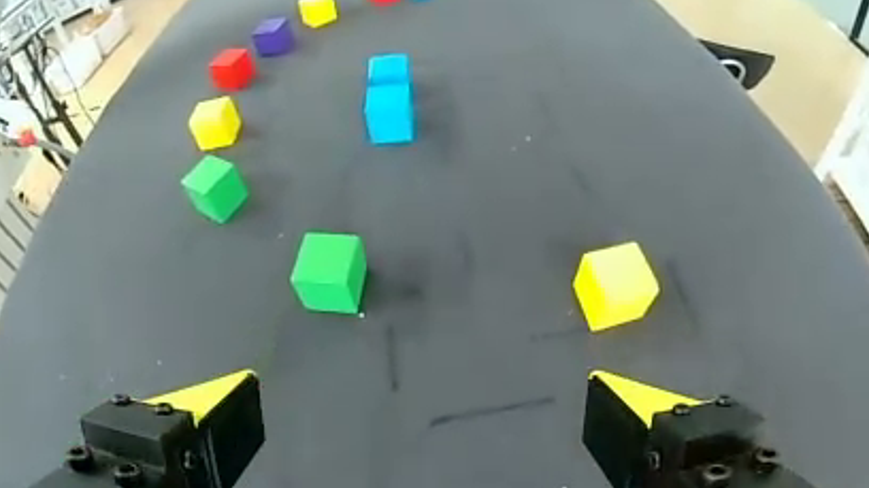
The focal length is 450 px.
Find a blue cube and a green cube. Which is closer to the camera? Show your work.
Blue cube: at (390, 124), depth ≈ 30.8 cm
Green cube: at (329, 269), depth ≈ 21.5 cm
Comparison: 21.5 < 30.8
Answer: green cube
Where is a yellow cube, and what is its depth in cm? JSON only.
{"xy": [612, 284], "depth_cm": 19.9}
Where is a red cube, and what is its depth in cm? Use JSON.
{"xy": [235, 71], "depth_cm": 37.9}
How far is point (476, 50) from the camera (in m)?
0.397
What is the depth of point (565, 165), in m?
0.294
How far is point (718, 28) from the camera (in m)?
1.977
